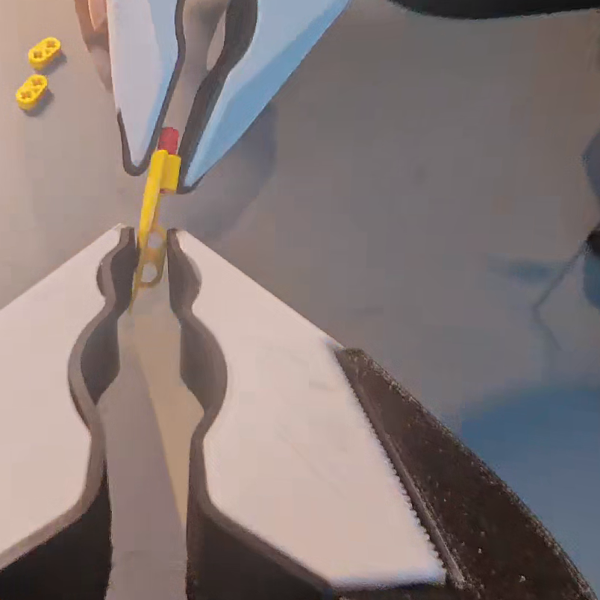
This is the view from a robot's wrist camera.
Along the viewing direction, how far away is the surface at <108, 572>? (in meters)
roughly 0.149 m
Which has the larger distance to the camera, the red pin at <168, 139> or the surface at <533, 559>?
the red pin at <168, 139>
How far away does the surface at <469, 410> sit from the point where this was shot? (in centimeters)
roughly 20.9 cm
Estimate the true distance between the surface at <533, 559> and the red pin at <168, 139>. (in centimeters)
roughly 11.5 cm
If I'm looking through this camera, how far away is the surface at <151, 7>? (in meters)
roughly 0.133 m
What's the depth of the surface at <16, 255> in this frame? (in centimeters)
roughly 18.2 cm
